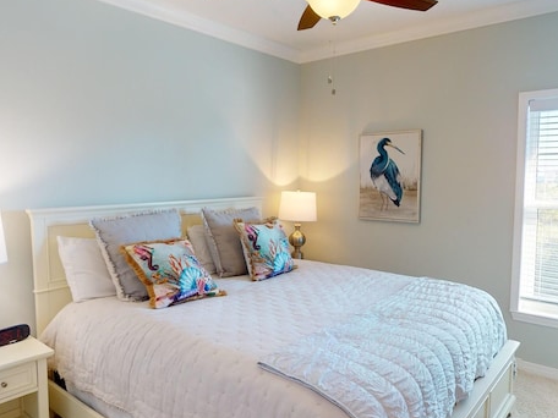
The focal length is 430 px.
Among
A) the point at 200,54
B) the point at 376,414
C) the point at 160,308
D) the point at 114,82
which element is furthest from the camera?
the point at 200,54

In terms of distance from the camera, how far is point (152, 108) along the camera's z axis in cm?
316

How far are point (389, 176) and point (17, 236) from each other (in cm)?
292

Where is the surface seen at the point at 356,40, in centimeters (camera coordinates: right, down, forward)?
(71, -154, 394)

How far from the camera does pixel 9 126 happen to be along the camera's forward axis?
2449 millimetres

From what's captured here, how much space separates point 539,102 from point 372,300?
1.99m

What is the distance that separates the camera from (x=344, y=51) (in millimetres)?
4075

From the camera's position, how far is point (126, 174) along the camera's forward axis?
3036 millimetres

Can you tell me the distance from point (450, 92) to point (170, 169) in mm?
2339

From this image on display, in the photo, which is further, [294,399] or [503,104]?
[503,104]

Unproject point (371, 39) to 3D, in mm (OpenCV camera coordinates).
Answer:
(826, -1518, 3864)

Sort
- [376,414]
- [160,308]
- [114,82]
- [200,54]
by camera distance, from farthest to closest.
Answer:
1. [200,54]
2. [114,82]
3. [160,308]
4. [376,414]

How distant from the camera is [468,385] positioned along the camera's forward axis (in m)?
1.87

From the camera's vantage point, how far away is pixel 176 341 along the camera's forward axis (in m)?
1.85

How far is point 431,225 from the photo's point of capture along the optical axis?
3681 mm

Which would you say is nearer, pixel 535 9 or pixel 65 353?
pixel 65 353

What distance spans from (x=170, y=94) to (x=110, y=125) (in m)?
0.57

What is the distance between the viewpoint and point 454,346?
1.88 m

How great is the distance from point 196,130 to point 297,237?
135cm

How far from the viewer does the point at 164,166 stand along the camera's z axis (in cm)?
327

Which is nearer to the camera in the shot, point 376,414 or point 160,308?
point 376,414

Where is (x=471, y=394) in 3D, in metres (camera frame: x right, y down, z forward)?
(0.88, 0.85, 1.98)

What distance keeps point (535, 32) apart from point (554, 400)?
253 cm
